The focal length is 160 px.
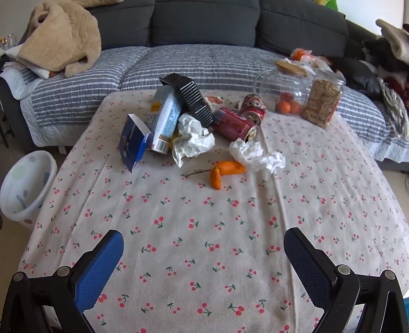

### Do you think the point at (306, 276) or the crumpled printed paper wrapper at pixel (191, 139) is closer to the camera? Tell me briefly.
Going with the point at (306, 276).

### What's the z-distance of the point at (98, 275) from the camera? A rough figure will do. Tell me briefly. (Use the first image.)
About 7 cm from the camera.

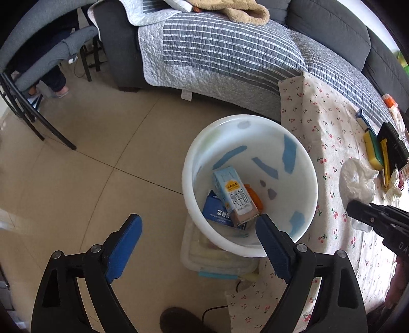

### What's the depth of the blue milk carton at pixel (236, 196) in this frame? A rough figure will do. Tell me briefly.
Roughly 29 cm from the viewpoint.

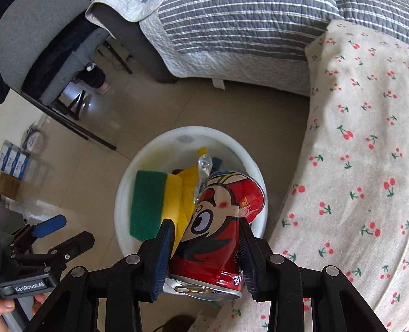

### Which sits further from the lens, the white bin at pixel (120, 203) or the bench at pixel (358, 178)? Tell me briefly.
That's the white bin.

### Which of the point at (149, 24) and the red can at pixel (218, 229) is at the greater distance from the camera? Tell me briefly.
It's the point at (149, 24).

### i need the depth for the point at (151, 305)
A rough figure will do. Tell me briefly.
Roughly 46 cm.

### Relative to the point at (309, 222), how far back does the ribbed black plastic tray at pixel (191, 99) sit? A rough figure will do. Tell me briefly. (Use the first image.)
6 cm more distance.

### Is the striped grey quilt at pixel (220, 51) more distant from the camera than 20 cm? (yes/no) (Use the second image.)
Yes

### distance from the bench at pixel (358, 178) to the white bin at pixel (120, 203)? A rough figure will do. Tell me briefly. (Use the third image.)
About 26 cm, straight-line.

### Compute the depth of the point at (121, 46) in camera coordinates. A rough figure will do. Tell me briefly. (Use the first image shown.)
Looks like 76 cm.

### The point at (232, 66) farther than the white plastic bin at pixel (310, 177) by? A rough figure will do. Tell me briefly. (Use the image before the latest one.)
Roughly 20 cm farther from the camera.

